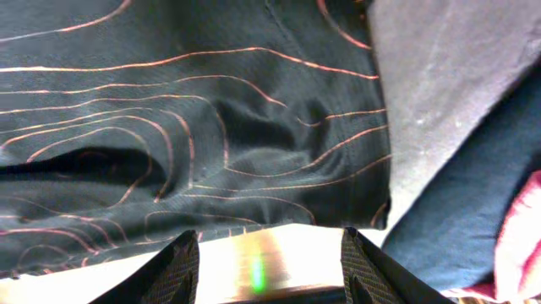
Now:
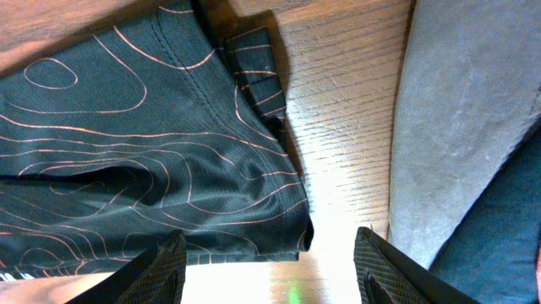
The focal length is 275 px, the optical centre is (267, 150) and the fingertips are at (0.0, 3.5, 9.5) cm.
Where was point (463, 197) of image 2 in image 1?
[426, 169]
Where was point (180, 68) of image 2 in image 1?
out of view
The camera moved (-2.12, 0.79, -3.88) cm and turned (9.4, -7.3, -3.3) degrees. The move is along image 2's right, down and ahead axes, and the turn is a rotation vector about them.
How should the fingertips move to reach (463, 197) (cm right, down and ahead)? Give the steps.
Same point in image 1: (426, 169)
Lens distortion: small
Corrected for the turn = (426, 169) rotated by (-9.4, 7.3, 3.3) degrees = (480, 231)
Shift in y = 231 − 197 = 34 px
Pixels from centre = 231 − 150 = 81 px
Depth = (focal length × move down − pixels from centre × move ahead) ÷ shift = (275 × 0.79 − 81 × (-3.88)) ÷ 34 = (217.25 − (-314.28)) ÷ 34 = 531.53 ÷ 34 = 15.6 cm
Right of the camera = (x − centre x) × depth ÷ focal length = (463 − 267) × 15.6 ÷ 275 = 11.1 cm
Down from the camera = (y − centre y) × depth ÷ focal length = (197 − 150) × 15.6 ÷ 275 = 2.7 cm
From the fingertips = (right, down, depth) − fingertips = (11.1, 2.7, 15.6) − (0.0, 3.5, 9.5) = (11.1, -0.8, 6.1) cm
Between the fingers? no
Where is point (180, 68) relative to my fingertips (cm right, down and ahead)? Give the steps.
Same point in image 1: out of view, so can't triangulate
Depth ≈ 11.1 cm
Right of the camera = (x − centre x) × depth ÷ focal length = (180 − 267) × 11.1 ÷ 275 = -3.5 cm
Down from the camera = (y − centre y) × depth ÷ focal length = (68 − 150) × 11.1 ÷ 275 = -3.3 cm
From the fingertips = (right, down, depth) − fingertips = (-3.5, -3.3, 11.1) − (0.0, 3.5, 9.5) = (-3.5, -6.8, 1.6) cm
Between the fingers? no
